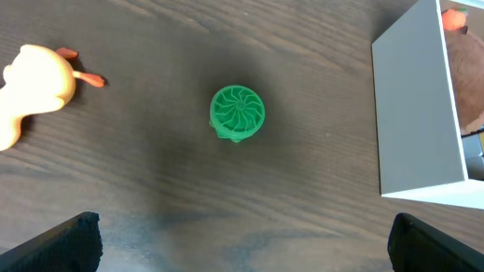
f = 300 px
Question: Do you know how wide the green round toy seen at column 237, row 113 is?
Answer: Around 5.1 centimetres

